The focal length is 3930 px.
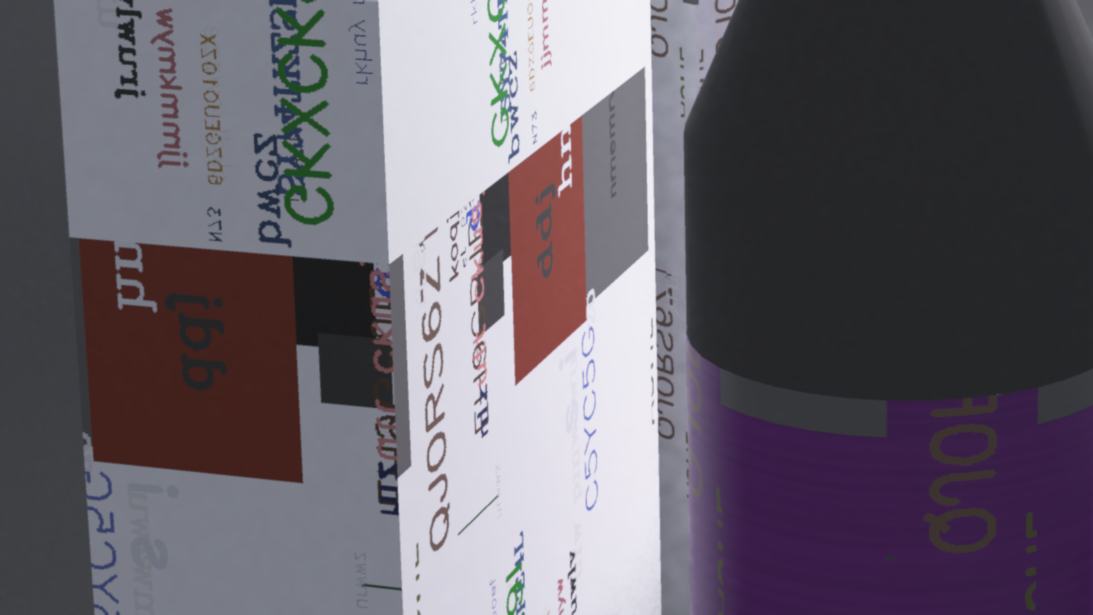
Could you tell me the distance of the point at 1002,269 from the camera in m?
0.64

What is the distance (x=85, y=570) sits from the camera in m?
0.99

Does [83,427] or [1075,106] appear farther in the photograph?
[83,427]

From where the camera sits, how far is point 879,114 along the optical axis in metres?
0.64

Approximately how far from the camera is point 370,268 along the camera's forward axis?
0.70 m

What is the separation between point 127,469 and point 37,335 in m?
0.45

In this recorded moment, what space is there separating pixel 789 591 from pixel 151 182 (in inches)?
5.46

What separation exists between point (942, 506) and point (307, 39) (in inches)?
5.45

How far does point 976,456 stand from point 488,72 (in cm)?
13.6

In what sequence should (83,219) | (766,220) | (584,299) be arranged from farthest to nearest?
(584,299) → (83,219) → (766,220)

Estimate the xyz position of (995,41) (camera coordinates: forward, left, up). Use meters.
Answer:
(0.640, -0.073, 0.043)

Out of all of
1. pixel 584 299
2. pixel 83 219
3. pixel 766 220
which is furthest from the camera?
pixel 584 299

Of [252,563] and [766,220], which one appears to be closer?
[766,220]

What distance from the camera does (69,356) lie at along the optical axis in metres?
1.15

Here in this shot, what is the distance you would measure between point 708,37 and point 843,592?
210mm

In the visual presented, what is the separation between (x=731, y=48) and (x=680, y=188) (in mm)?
194

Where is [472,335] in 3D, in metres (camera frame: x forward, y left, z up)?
(0.738, 0.014, -0.005)

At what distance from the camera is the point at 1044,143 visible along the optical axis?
0.64m

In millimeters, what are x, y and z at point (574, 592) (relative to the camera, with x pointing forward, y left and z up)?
(807, -6, -59)

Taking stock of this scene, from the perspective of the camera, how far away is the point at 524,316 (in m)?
0.76

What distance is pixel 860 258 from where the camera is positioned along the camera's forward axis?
2.102 ft

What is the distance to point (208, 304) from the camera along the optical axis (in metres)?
0.71
